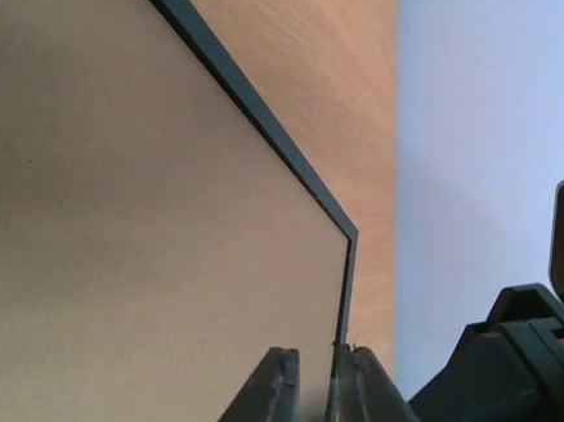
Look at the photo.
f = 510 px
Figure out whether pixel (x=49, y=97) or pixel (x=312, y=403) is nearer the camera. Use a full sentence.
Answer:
Out of pixel (x=312, y=403) and pixel (x=49, y=97), closest to the camera is pixel (x=49, y=97).
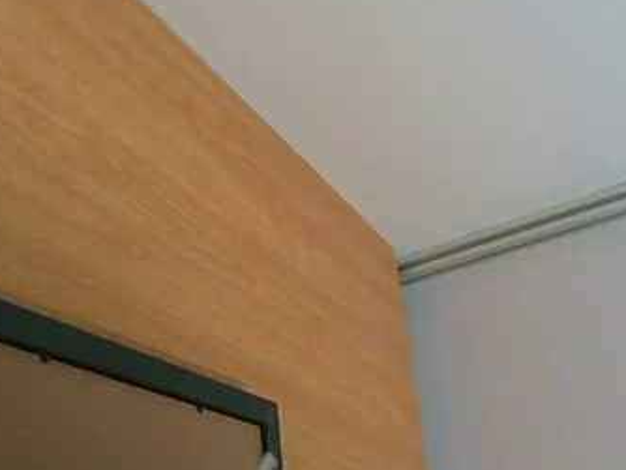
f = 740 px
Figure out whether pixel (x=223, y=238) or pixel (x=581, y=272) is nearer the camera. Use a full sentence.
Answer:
Out of pixel (x=581, y=272) and pixel (x=223, y=238), closest to the camera is pixel (x=223, y=238).
